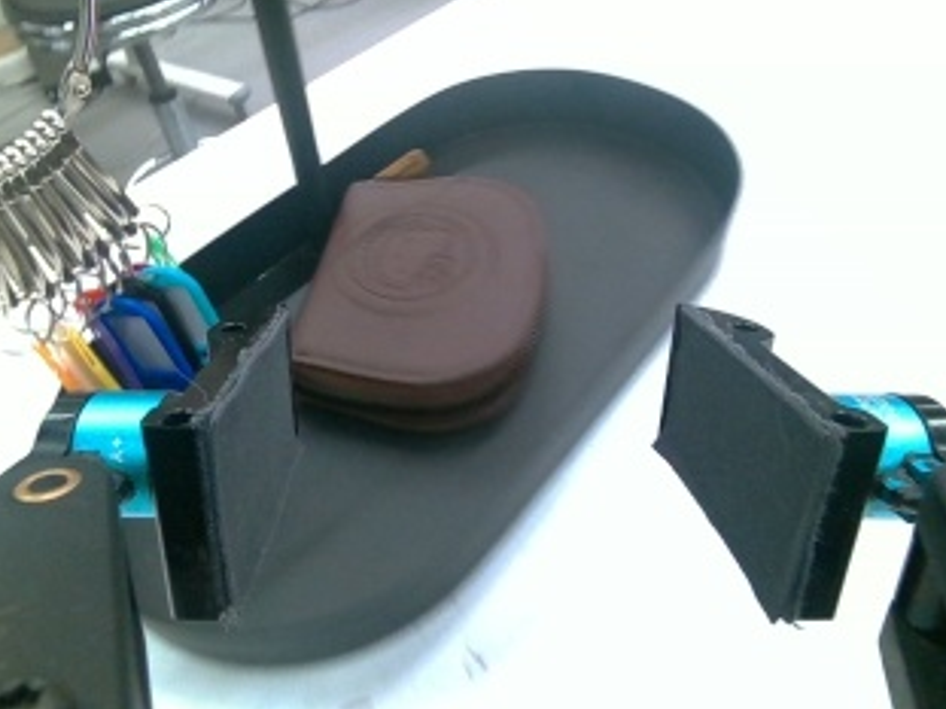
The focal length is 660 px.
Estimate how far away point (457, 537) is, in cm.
17.3
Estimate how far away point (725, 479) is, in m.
0.09
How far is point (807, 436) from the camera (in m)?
0.07
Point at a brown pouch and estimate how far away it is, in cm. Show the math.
Pixel: (418, 302)
Opposite edges: (311, 293), (546, 293)
Apparent span = 546 − 311 = 235 px
Real span ≈ 8.2 cm
Depth = focal length × real span / apparent span = 660 × 8.2 / 235 = 23.0 cm
